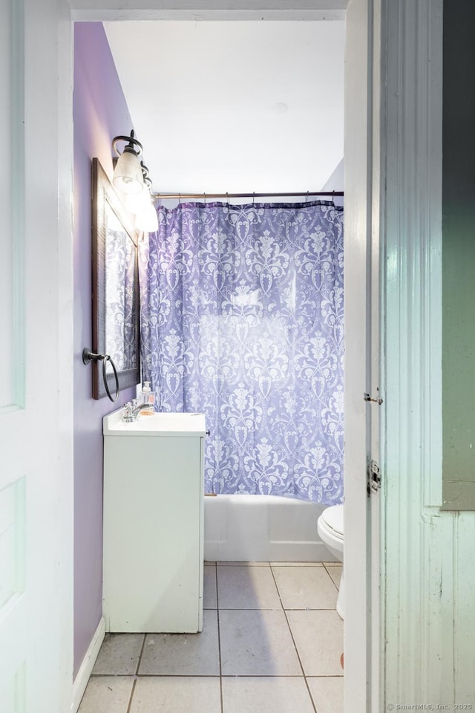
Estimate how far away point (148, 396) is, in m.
2.168
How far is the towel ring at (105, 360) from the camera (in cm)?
138.4
